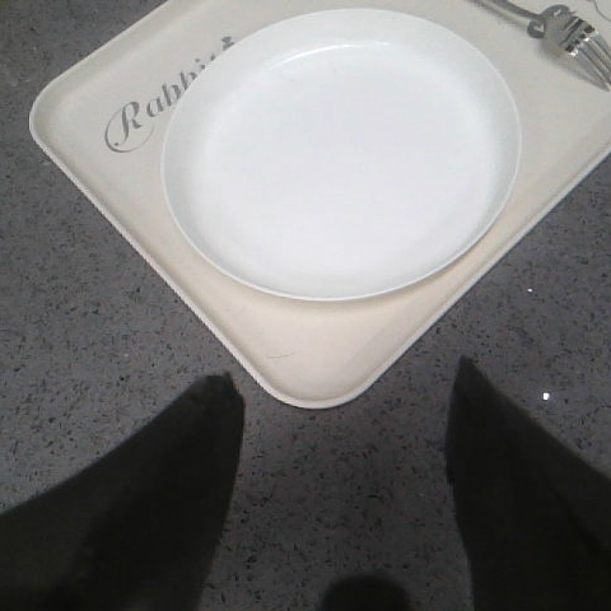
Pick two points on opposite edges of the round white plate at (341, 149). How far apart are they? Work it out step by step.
Real size: about 18.4 cm
Edges: (163, 154), (518, 154)
Size in the image = 518 - 163 = 355 px
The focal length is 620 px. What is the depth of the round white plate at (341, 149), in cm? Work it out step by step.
Depth = focal length * real size / size in the image = 620 * 18.4 / 355 = 32.1 cm
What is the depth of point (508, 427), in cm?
9.5
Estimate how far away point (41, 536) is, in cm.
6.7
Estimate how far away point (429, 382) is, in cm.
28.0
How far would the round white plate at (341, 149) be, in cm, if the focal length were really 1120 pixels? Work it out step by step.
Depth = focal length * real size / size in the image = 1120 * 18.4 / 355 = 58.1 cm
